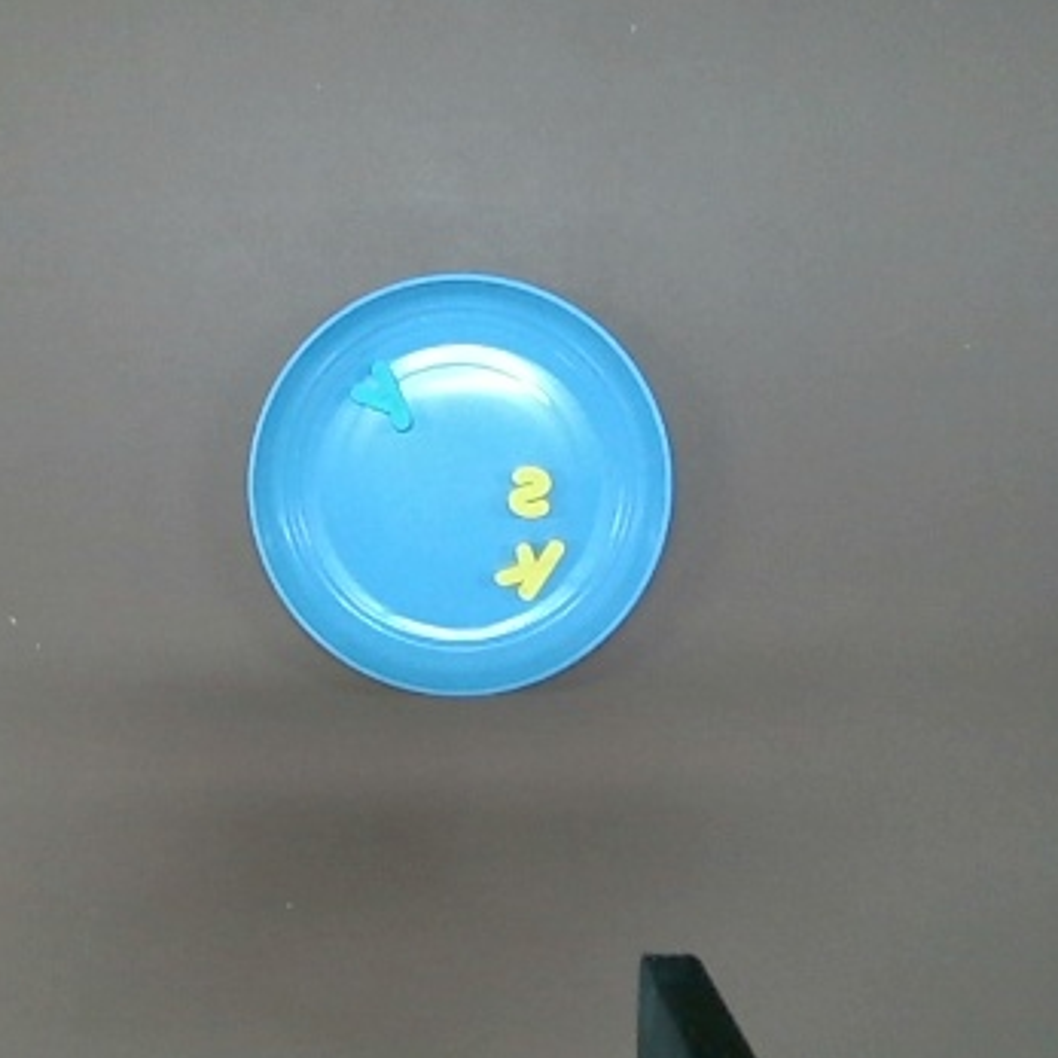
Width-wise, the blue plate at (458, 446) comes in at 0.196 metres.
The depth of the blue plate at (458, 446) is 0.568 metres.
